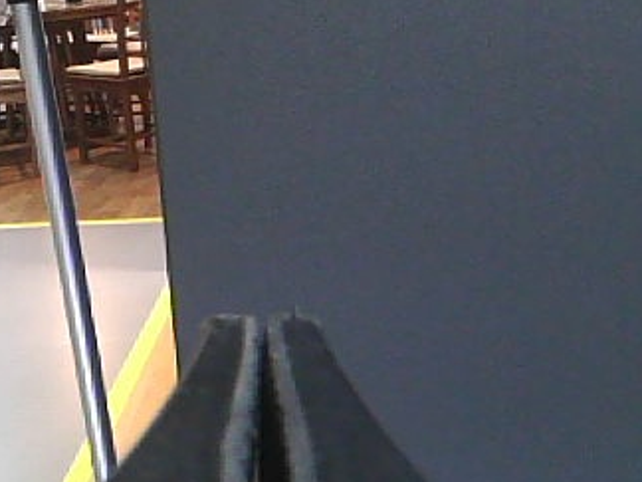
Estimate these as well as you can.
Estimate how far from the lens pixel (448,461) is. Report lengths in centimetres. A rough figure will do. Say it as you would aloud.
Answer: Fifty-nine centimetres
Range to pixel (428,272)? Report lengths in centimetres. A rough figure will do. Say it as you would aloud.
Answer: Fifty-five centimetres
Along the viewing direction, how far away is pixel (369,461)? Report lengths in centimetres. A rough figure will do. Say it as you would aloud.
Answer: Nine centimetres
